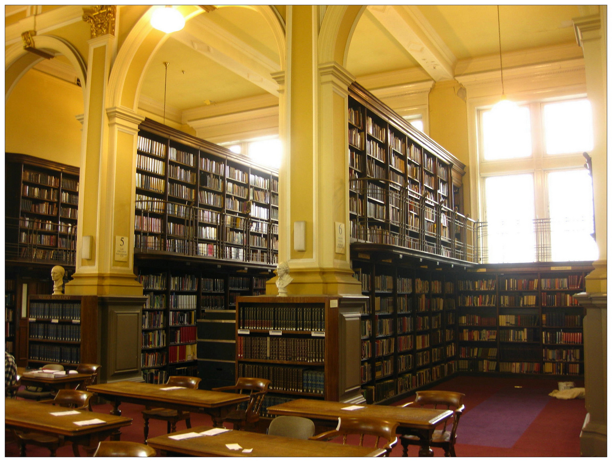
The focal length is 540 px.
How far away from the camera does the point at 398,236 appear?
8797 mm

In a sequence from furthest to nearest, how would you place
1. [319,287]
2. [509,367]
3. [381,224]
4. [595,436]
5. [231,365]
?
[509,367]
[381,224]
[231,365]
[319,287]
[595,436]

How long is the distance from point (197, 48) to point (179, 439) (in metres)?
9.46

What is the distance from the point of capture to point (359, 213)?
775 centimetres

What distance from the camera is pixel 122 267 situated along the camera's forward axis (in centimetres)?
771

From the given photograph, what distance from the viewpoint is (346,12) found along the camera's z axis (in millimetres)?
6250

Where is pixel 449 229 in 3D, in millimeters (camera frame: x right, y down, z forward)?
(3123, -42, 11758)

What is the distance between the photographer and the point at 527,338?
10609mm

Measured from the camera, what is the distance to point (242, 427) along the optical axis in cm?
501

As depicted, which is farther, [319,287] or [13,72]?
[13,72]

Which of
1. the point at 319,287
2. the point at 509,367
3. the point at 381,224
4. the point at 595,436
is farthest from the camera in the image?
the point at 509,367

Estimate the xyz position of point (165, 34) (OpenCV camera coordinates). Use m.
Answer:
(-2.10, -2.94, 8.12)

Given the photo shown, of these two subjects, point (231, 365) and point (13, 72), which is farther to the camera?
point (13, 72)

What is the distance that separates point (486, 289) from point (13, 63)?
985cm

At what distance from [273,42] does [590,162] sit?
7.89 m

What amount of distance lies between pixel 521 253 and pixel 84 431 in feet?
35.1

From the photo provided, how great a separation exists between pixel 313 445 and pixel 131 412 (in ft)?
15.2

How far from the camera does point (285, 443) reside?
3.04m

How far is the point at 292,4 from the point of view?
6.17m

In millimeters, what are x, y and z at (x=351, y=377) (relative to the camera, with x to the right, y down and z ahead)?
(488, 1575, 5809)

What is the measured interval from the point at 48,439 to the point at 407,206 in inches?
265

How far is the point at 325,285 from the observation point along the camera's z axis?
5.83 metres
